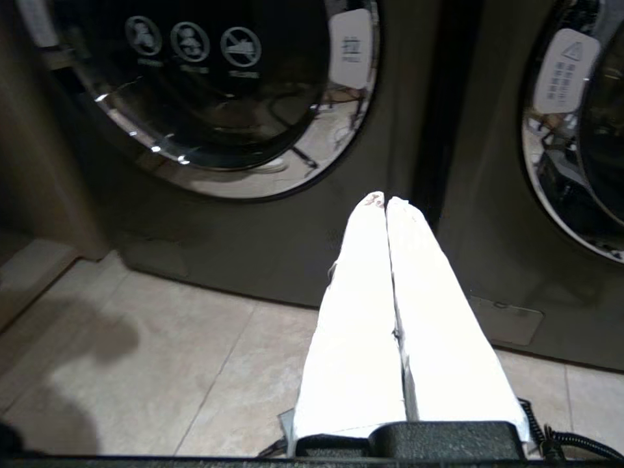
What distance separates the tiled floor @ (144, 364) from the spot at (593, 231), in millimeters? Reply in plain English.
Straight-line distance, the tiled floor @ (144, 364) to the spot at (593, 231): 843 millimeters.
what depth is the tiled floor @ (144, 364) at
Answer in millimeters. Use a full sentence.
The distance between the lens and the tiled floor @ (144, 364) is 878 millimeters.
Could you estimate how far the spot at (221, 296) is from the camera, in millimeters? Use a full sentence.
The spot at (221, 296) sits 997 millimeters from the camera.
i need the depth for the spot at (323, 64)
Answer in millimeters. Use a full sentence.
The spot at (323, 64) sits 585 millimeters from the camera.
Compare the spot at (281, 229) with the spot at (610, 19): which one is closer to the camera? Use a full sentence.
From the camera's viewpoint, the closer of the spot at (281, 229) and the spot at (610, 19) is the spot at (610, 19).
